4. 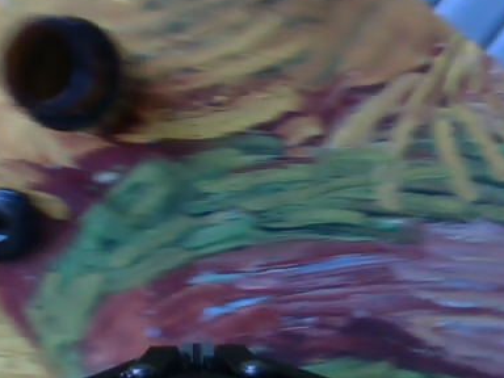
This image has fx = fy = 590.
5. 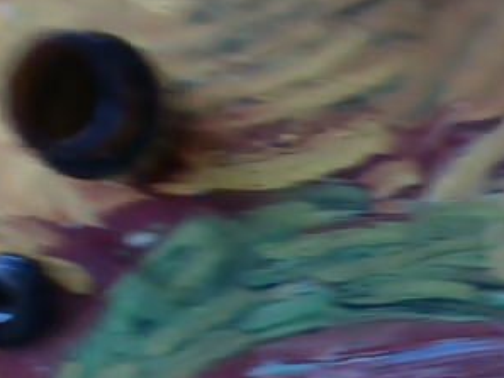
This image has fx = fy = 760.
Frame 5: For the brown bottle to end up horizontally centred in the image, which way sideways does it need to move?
right
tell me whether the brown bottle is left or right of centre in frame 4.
left
